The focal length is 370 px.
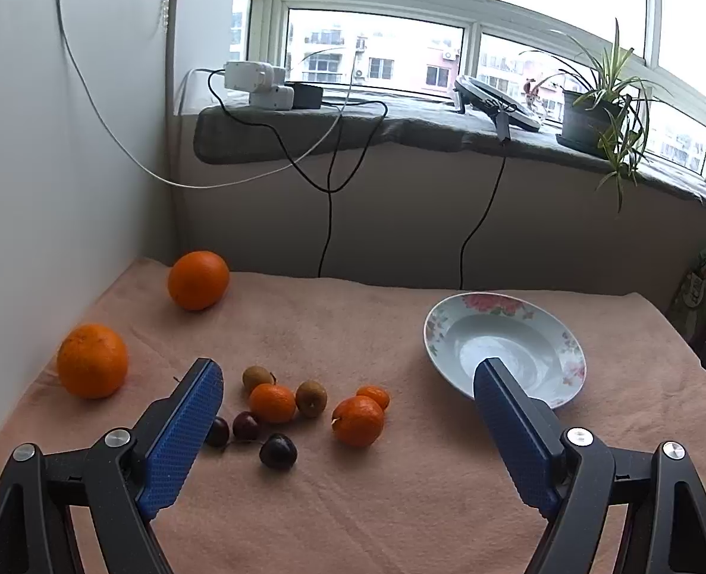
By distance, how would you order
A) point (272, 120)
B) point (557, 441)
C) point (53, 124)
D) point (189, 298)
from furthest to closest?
point (272, 120)
point (189, 298)
point (53, 124)
point (557, 441)

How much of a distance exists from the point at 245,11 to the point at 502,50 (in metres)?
0.907

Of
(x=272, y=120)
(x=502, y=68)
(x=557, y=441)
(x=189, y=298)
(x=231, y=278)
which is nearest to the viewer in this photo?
(x=557, y=441)

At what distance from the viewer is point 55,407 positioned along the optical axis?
0.774 ft

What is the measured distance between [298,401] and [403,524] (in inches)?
5.07

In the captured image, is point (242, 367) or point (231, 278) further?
point (231, 278)

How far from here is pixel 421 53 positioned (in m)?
1.092

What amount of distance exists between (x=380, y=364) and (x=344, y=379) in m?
0.041

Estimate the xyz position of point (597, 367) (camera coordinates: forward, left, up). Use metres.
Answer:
(0.353, -0.286, -0.099)

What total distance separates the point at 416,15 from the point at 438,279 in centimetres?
97.5

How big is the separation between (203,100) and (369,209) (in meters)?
0.339

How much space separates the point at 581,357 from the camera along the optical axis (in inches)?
12.73

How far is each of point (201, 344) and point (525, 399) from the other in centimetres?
32.7

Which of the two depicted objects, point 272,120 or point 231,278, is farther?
point 272,120

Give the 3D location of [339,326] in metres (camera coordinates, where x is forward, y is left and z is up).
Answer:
(0.391, 0.015, -0.042)

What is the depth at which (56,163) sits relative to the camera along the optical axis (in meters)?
0.255

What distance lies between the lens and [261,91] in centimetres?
49.5

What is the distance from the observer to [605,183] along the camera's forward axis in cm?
53.8

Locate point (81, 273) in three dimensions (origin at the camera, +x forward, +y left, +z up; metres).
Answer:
(0.328, 0.305, 0.010)

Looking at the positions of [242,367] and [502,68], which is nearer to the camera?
[242,367]

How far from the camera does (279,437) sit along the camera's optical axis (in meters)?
0.246

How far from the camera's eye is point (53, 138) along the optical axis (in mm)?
241

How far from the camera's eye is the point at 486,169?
527 millimetres
